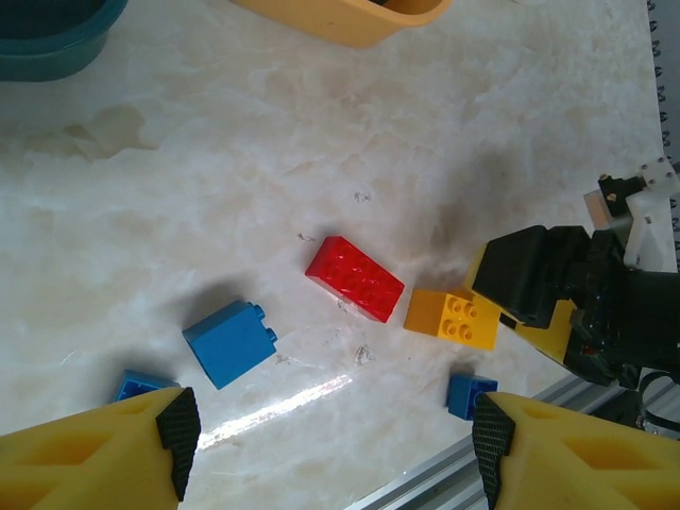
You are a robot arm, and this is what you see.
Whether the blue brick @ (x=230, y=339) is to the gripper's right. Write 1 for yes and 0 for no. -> 0
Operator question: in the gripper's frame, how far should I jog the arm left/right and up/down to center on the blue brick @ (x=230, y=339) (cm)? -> left by 5.8 and down by 6.7
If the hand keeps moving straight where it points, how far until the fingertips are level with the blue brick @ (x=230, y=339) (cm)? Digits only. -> 11.5
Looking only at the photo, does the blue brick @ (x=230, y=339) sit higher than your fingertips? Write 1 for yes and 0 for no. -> 1
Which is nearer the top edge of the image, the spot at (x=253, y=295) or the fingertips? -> the spot at (x=253, y=295)
